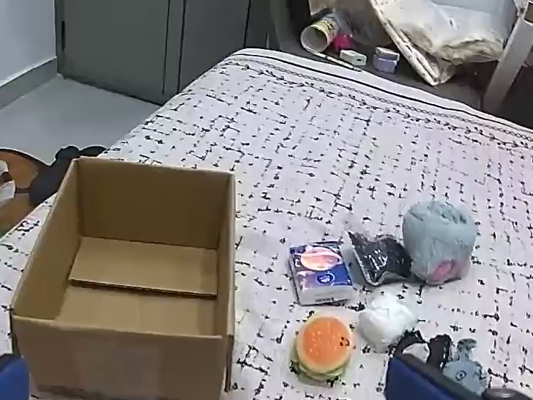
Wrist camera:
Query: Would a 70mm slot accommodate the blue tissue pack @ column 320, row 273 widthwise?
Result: Yes
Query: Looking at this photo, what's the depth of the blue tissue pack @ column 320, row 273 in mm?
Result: Roughly 524mm
